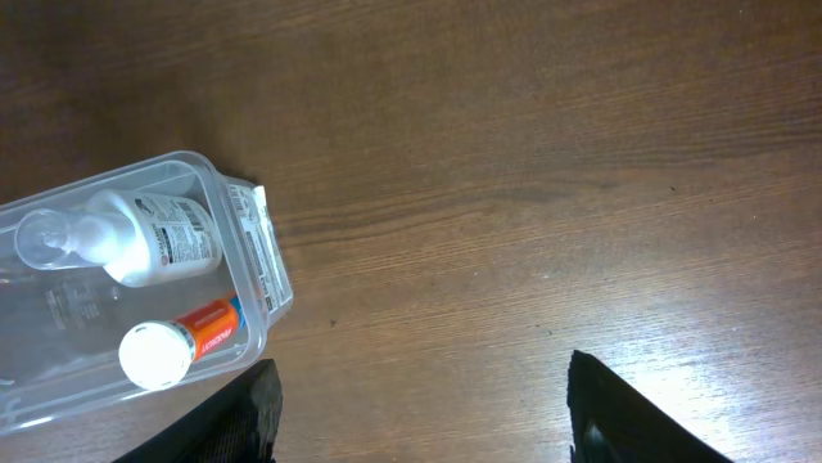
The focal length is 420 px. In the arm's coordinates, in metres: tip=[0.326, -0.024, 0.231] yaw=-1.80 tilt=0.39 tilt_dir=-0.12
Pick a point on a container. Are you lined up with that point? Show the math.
Container: pixel (69, 310)
Where the gripper would land: (421, 262)
Error right in the image ≈ -0.302 m
Error up in the image ≈ -0.046 m
Image right, in the arm's axes = (cos(yaw), sin(yaw)) = (cos(-1.80), sin(-1.80)) = (-0.227, -0.974)
Image up, in the arm's axes = (-sin(yaw), cos(yaw)) = (0.974, -0.227)
Move = error right × image right + error up × image up = -0.302 × (-0.227, -0.974) + (-0.046) × (0.974, -0.227) = (0.024, 0.305) m
New position = tip + move = (0.326, -0.024) + (0.024, 0.305) = (0.350, 0.281) m
Distance to move = √(0.024² + 0.305²) = 0.306 m
Lined up (within 0.02 m)? 0.306 ≥ 0.02, so no
